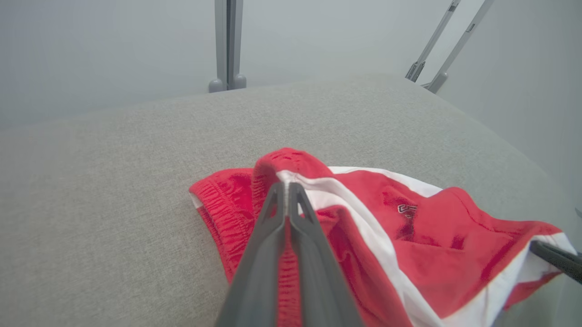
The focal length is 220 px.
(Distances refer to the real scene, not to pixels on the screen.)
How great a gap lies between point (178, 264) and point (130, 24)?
502 millimetres

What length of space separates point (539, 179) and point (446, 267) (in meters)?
0.363

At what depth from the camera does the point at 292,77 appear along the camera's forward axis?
0.758 metres

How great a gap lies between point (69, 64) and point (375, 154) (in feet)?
1.904

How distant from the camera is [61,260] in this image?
0.489 ft

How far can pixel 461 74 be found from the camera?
38.07 inches

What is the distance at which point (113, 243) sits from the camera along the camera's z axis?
0.536 ft

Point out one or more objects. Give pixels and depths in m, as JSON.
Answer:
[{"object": "bare metal post", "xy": [228, 46], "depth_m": 0.580}]

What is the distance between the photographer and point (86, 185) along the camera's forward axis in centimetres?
19.2

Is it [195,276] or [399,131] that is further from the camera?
[399,131]

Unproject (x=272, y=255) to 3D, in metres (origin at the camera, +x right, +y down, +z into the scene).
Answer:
(-0.006, 0.025, 0.069)

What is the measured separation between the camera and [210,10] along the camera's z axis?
48.8 centimetres

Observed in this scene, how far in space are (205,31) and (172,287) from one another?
0.559 metres

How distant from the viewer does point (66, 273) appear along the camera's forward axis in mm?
145

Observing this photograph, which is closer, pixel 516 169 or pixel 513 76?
pixel 516 169

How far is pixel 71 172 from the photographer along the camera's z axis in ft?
0.651

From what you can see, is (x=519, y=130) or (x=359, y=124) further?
(x=519, y=130)

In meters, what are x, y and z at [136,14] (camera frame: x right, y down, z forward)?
(-0.302, -0.311, 0.414)
